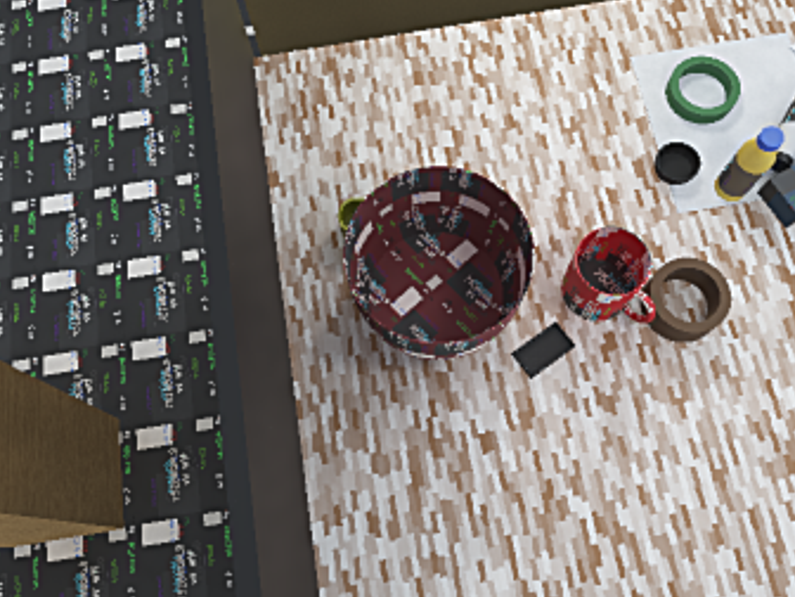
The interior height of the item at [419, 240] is 15.3 cm.
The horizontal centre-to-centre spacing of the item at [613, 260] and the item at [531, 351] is 11.6 cm.
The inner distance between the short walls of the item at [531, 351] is 7.1 cm.
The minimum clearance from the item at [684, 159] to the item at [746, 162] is 2.8 cm.
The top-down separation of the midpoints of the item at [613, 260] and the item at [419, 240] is 21.9 cm.
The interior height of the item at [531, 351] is 0.9 cm.
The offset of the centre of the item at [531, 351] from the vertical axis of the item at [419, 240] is 16.4 cm.
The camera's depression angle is 71°.
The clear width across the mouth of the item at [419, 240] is 22.6 cm.
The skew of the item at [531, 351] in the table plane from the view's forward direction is 58°.
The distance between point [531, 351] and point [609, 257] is 17.1 cm.
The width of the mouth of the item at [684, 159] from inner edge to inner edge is 5.6 cm.
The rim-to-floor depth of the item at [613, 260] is 10.3 cm.
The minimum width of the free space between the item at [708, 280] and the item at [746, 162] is 12.5 cm.
